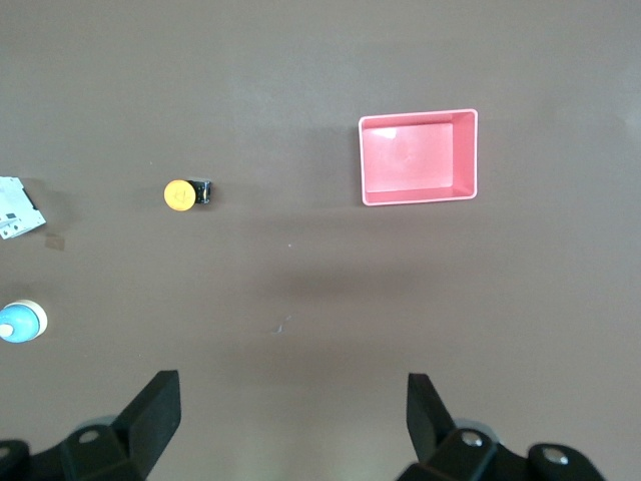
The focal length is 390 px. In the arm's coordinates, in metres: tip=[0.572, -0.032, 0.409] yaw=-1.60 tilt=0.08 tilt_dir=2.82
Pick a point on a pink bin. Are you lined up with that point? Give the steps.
Pink bin: pixel (417, 155)
Going straight down, the gripper lands at: (319, 230)
Offset right in the image ≈ 0.139 m
Offset up in the image ≈ 0.105 m
Image right, in the arm's axes = (cos(yaw), sin(yaw)) = (cos(-1.60), sin(-1.60)) = (-0.029, -1.000)
Image up, in the arm's axes = (-sin(yaw), cos(yaw)) = (1.000, -0.029)
Move = offset right · image right + offset up · image up = 0.139 · (-0.029, -1.000) + 0.105 · (1.000, -0.029) = (0.101, -0.142) m
New position = tip + move = (0.572, -0.032) + (0.101, -0.142) = (0.673, -0.174) m
Distance to move = √(0.101² + (-0.142)²) = 0.174 m
Lined up (within 0.02 m)? 0.174 ≥ 0.02, so no
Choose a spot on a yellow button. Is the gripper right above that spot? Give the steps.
Yellow button: pixel (178, 190)
Going straight down, the gripper lands at: (319, 230)
Offset right in the image ≈ -0.172 m
Offset up in the image ≈ 0.064 m
Image right, in the arm's axes = (cos(yaw), sin(yaw)) = (cos(-1.60), sin(-1.60)) = (-0.029, -1.000)
Image up, in the arm's axes = (-sin(yaw), cos(yaw)) = (1.000, -0.029)
Move = offset right · image right + offset up · image up = -0.172 · (-0.029, -1.000) + 0.064 · (1.000, -0.029) = (0.069, 0.170) m
New position = tip + move = (0.572, -0.032) + (0.069, 0.170) = (0.641, 0.138) m
Distance to move = √(0.069² + 0.170²) = 0.183 m
Lined up (within 0.02 m)? 0.183 ≥ 0.02, so no
